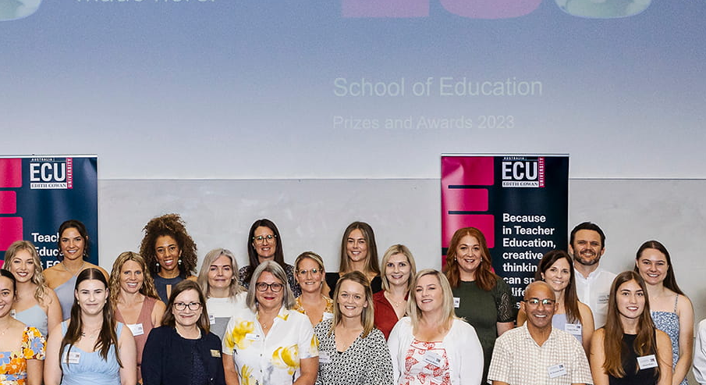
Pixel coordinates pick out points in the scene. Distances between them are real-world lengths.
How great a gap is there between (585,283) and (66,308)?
10.3ft

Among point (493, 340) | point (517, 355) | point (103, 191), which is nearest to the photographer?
point (517, 355)

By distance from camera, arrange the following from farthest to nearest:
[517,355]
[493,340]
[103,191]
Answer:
[103,191] → [493,340] → [517,355]

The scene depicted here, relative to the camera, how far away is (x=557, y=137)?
6763 millimetres

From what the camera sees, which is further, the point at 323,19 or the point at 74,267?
the point at 323,19

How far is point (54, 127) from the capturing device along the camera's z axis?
6.19 m

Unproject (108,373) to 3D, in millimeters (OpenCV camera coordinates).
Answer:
(-1168, 868, 3992)

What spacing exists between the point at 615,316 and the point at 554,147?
2748mm

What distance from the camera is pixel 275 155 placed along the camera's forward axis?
21.2ft

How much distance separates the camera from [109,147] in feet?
20.5

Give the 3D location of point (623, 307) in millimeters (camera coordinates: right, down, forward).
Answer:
(1207, 524, 4137)

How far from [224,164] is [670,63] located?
342 centimetres

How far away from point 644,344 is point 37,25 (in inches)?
182

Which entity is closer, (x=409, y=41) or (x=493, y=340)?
(x=493, y=340)

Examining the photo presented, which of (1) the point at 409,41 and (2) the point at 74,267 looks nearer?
(2) the point at 74,267

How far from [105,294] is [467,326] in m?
1.75

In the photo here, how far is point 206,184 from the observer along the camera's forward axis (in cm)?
633

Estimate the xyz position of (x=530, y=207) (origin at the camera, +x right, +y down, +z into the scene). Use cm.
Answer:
(128, 11, 666)

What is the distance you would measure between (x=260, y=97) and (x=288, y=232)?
1.03 metres

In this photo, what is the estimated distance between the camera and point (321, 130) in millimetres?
6493

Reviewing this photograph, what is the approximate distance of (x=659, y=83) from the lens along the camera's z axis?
689cm

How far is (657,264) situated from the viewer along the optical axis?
4.64m

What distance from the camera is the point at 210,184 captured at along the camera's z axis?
6330 millimetres
